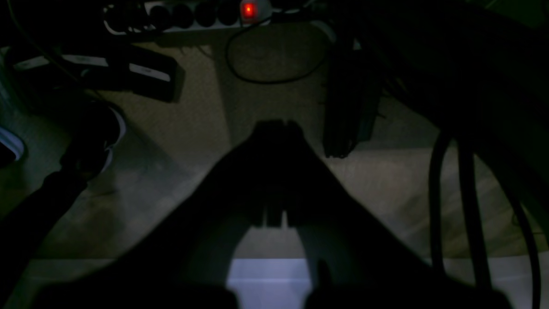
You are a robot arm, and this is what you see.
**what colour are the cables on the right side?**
They're black.

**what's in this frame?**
A dim view of a brownish floor with dark cables and a row of sockets along the top edge, and a blurry black shape in the foreground.

**Kindly provide the distance between the point at <191, 118> and the lit red switch at <249, 10>. In mm, please.**
about 341 mm

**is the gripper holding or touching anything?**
No, it doesn't appear to be holding anything.

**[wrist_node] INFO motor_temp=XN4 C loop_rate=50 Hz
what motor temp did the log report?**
XN4 C

